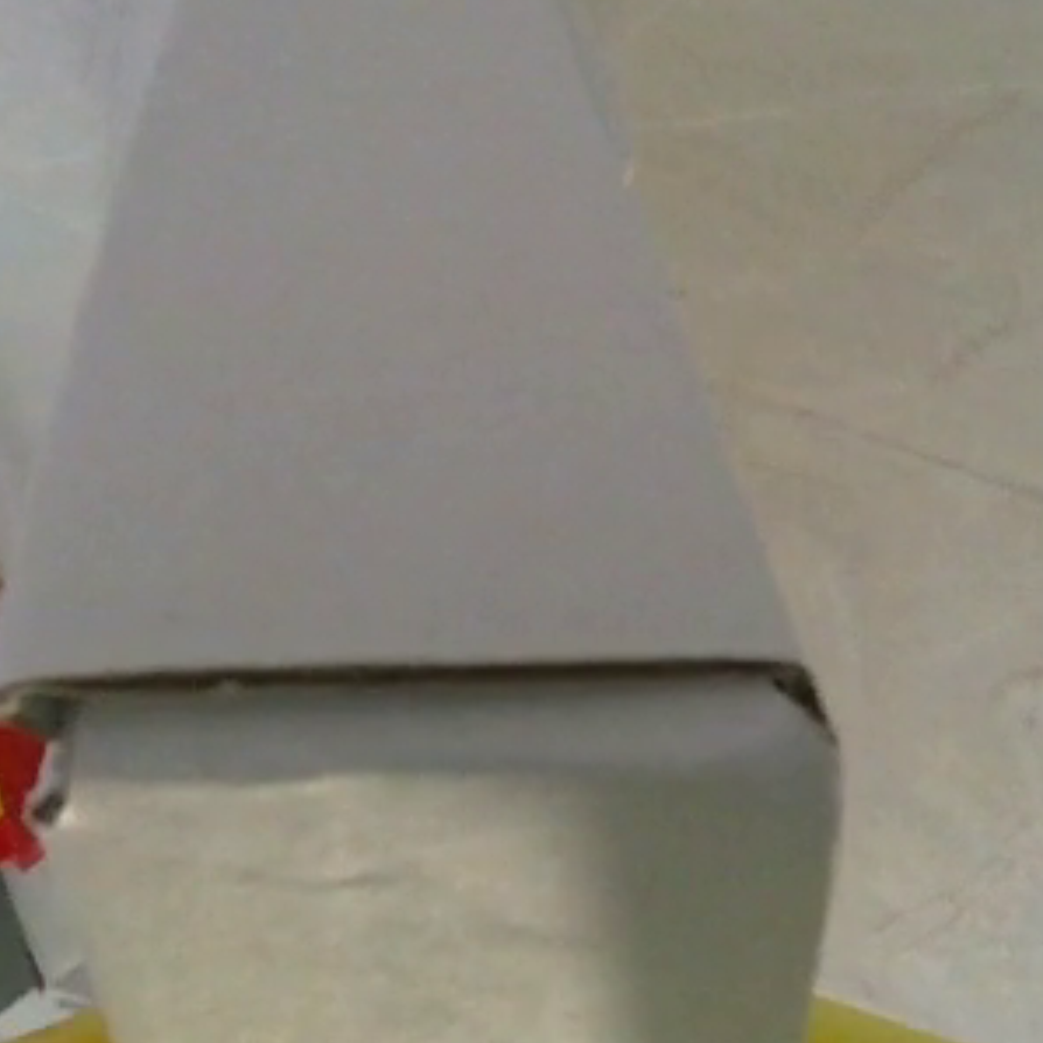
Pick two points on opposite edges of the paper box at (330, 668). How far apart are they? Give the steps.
True span ≈ 2.9 cm
Opposite edges: (71, 762), (746, 518)
Apparent span = sqrt((746 - 71)^2 + (762 - 518)^2) = 718 px
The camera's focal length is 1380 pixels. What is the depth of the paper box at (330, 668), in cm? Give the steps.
Distance from the camera = focal length * true span / apparent span = 1380 * 2.9 / 718 = 5.6 cm
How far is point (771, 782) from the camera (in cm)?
5.0
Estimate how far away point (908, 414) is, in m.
0.149
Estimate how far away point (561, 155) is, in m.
0.084
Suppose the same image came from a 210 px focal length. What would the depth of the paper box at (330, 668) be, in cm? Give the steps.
Distance from the camera = focal length * true span / apparent span = 210 * 2.9 / 718 = 0.8 cm
